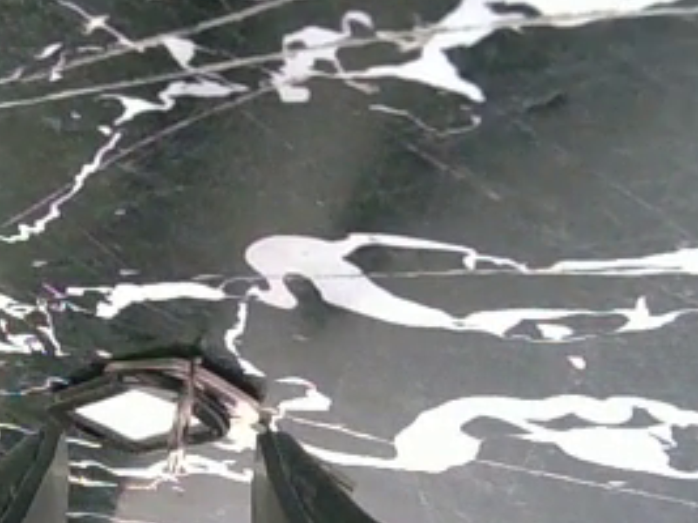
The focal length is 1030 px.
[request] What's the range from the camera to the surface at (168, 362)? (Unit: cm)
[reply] Looks like 15.9 cm.
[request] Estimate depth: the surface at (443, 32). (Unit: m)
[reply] That's 0.088 m.
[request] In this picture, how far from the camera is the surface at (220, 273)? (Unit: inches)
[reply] Roughly 5.1 in.
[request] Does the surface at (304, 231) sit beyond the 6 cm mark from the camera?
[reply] Yes.
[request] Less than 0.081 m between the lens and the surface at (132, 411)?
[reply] No.
